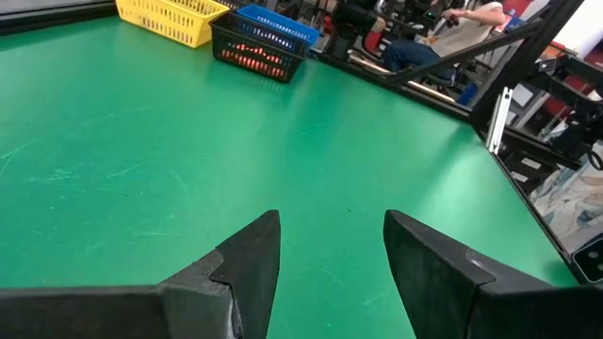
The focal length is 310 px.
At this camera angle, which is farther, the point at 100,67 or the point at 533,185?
the point at 533,185

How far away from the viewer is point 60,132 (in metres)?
0.267

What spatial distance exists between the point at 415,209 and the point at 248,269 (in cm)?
34.1

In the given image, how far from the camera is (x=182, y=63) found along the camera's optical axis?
457mm

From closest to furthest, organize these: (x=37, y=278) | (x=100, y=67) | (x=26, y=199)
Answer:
(x=37, y=278), (x=26, y=199), (x=100, y=67)

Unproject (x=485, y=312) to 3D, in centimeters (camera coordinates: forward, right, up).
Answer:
(5.5, 3.3, -2.5)

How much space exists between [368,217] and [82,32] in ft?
1.516

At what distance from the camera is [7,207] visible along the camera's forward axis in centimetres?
19.9

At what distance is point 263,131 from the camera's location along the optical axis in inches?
15.31

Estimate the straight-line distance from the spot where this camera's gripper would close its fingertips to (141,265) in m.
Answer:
0.155

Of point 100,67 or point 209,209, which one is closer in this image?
point 209,209

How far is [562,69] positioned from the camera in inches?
29.83

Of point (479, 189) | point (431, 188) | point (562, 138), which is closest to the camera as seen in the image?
point (431, 188)

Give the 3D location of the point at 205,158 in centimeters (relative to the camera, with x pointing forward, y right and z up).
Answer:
(30.8, -10.0, 1.4)

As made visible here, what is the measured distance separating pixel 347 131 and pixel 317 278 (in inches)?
11.03

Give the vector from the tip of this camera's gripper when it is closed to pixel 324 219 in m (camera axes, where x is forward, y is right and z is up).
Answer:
(0.192, 0.009, -0.027)

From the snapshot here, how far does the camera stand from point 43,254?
0.605 feet

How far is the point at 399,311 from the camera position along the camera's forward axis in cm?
24.8

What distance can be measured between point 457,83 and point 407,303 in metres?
3.591

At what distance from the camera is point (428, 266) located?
7.5 cm

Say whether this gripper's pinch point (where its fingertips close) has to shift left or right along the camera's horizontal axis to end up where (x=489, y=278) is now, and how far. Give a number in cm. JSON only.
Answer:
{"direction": "right", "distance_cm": 2.6}

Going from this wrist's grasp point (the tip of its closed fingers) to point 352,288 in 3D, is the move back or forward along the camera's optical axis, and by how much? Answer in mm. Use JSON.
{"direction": "forward", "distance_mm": 139}

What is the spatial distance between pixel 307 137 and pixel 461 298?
36.5 centimetres

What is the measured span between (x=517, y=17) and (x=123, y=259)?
3776 millimetres

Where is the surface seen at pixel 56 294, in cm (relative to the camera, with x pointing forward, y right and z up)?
(3.5, -2.9, -1.4)

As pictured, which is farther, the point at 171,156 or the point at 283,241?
the point at 171,156

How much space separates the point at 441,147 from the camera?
0.564m
